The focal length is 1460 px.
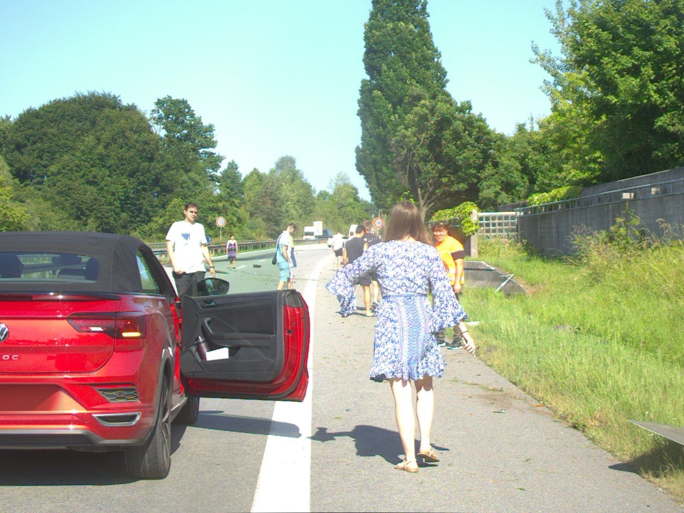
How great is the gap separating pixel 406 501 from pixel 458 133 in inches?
1830

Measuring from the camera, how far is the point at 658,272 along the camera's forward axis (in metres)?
24.8

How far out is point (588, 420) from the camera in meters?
11.6

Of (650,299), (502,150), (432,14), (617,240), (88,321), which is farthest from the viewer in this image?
(432,14)

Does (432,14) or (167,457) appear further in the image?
(432,14)

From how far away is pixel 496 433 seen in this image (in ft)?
36.8

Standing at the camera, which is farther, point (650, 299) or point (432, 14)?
point (432, 14)

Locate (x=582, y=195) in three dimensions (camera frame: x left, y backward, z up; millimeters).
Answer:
(-6303, -38338, 1584)

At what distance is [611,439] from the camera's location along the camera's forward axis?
10938 mm

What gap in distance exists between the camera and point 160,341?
8.80 meters

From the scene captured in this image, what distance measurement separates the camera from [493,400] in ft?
44.5

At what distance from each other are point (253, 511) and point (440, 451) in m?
1.66

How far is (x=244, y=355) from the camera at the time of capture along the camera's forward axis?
1066cm

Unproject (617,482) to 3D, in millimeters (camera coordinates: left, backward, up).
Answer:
(-1722, -9169, -1406)

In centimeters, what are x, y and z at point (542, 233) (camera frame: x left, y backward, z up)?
(-626, -4570, 71)

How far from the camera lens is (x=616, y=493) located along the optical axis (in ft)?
28.6

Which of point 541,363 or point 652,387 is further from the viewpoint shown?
point 541,363

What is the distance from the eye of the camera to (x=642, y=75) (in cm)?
3293

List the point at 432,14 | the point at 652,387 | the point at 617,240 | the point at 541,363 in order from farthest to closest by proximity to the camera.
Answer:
the point at 432,14, the point at 617,240, the point at 541,363, the point at 652,387

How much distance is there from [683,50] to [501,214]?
1699 centimetres

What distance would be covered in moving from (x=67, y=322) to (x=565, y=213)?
34.2 meters

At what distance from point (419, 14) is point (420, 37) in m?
1.33

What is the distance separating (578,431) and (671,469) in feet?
7.13
